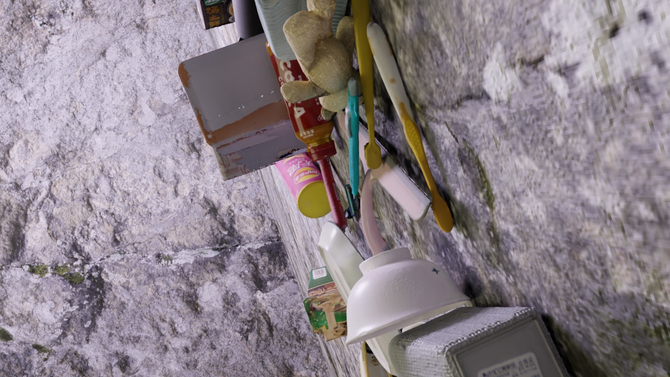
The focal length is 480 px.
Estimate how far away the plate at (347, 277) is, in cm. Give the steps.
Opposite edges: (321, 231), (395, 373)
Real size across the view ≈ 24.0 cm
Apparent size = sqrt((395 - 321)^2 + (373 - 231)^2) = 160 px
Distance = focal length * real size / apparent size = 480 * 24.0 / 160 = 72.0 cm
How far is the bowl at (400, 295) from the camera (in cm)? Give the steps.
Opposite edges: (346, 341), (468, 298)
Real size across the view ≈ 11.9 cm
Apparent size = sqrt((468 - 346)^2 + (341 - 298)^2) = 129 px
Distance = focal length * real size / apparent size = 480 * 11.9 / 129 = 44.3 cm
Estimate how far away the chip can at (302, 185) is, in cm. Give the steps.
Opposite edges: (290, 156), (323, 216)
Real size across the view ≈ 13.1 cm
Apparent size = sqrt((323 - 290)^2 + (216 - 156)^2) = 68 px
Distance = focal length * real size / apparent size = 480 * 13.1 / 68 = 92.5 cm
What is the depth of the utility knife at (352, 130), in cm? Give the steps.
Opposite edges: (353, 78), (352, 196)
Real size across the view ≈ 11.8 cm
Apparent size = sqrt((353 - 352)^2 + (196 - 78)^2) = 118 px
Distance = focal length * real size / apparent size = 480 * 11.8 / 118 = 48.0 cm
